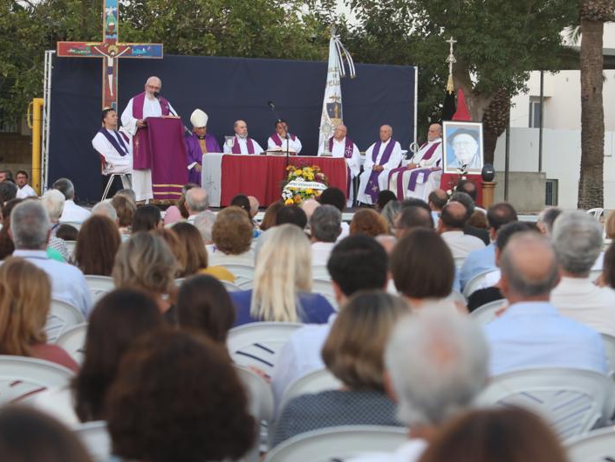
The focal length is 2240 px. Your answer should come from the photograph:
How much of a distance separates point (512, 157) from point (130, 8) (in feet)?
56.6

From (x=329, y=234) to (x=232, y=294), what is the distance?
3.79 meters

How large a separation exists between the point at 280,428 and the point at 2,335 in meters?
1.35

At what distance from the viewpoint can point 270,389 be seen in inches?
321

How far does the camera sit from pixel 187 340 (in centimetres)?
492

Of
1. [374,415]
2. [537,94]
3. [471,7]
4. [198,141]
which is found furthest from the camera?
[537,94]

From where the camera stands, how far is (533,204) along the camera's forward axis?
59164 millimetres

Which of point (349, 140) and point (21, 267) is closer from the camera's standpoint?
point (21, 267)

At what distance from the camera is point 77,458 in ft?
11.8

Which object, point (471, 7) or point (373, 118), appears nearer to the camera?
point (373, 118)

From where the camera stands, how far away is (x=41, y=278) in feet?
26.1

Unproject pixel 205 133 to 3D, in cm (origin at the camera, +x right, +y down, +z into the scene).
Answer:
(-160, -153, 3503)

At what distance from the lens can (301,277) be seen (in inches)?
390

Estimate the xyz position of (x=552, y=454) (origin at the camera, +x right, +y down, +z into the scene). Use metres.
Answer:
(0.37, 0.34, 3.39)

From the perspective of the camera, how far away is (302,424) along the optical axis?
22.4 ft

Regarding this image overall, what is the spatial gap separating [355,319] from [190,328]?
145 cm

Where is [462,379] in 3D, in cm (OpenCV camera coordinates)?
(30, 29, 432)

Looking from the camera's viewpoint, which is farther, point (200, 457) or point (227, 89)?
point (227, 89)

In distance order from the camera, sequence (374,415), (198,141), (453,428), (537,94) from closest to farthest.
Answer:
1. (453,428)
2. (374,415)
3. (198,141)
4. (537,94)

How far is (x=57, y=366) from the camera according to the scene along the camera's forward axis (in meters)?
7.33

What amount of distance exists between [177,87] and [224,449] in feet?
110

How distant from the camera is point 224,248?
1350cm

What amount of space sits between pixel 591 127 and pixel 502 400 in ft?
97.9
